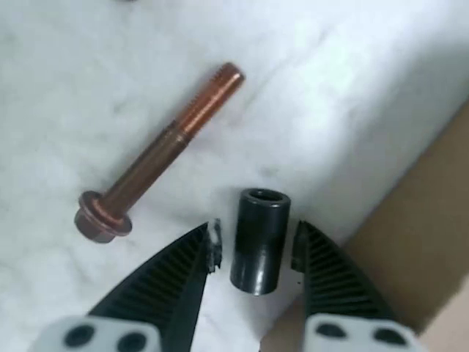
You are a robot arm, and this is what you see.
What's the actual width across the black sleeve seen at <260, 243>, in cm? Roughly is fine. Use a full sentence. A gripper closing on the black sleeve seen at <260, 243> needs an opening of about 2 centimeters.
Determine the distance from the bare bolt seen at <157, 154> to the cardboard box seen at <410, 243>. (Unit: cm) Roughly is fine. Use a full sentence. A string stretched from the bare bolt seen at <157, 154> to the cardboard box seen at <410, 243> would measure 8 centimeters.
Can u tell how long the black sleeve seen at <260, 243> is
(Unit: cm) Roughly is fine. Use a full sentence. At full length, the black sleeve seen at <260, 243> measures close to 4 centimeters.
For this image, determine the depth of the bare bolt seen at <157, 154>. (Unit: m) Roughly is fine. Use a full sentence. The z-distance from the camera to the bare bolt seen at <157, 154> is 0.11 meters.
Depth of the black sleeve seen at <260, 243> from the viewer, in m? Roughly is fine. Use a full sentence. Seen from the camera, the black sleeve seen at <260, 243> lies at a depth of 0.12 meters.
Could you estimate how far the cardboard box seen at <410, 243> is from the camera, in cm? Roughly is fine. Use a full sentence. The cardboard box seen at <410, 243> lies at roughly 10 centimeters from the camera.
